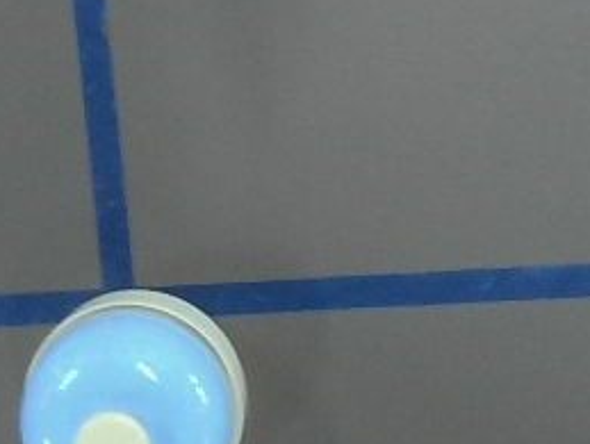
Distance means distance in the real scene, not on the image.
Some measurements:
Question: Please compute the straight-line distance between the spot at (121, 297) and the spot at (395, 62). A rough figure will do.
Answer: around 106 millimetres

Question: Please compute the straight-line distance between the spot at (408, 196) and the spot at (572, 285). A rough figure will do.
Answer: around 54 millimetres

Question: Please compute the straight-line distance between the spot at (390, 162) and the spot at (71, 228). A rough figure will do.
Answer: around 98 millimetres

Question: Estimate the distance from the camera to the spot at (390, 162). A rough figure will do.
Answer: around 310 millimetres

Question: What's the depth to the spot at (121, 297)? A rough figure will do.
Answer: around 313 millimetres

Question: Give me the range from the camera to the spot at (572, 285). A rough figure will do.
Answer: around 312 millimetres

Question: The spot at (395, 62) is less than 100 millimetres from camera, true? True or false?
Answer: false

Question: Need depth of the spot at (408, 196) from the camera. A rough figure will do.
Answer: around 311 millimetres

